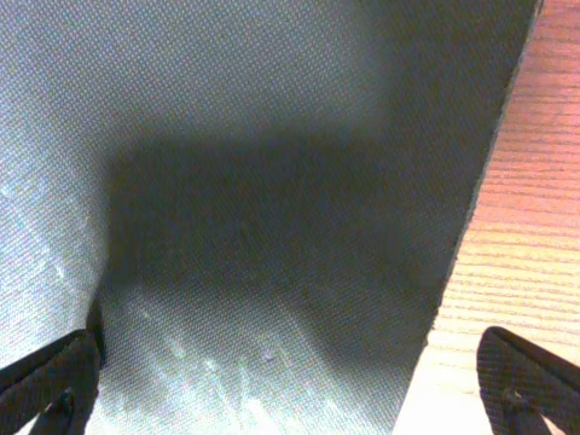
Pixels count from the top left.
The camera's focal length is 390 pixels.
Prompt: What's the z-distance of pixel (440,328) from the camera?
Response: 179 millimetres.

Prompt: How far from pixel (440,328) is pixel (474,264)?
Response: 33 millimetres.

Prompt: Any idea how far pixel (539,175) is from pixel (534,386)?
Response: 120 millimetres.

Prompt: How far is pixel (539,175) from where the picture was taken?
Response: 165 millimetres.

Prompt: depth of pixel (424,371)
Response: 184 millimetres.

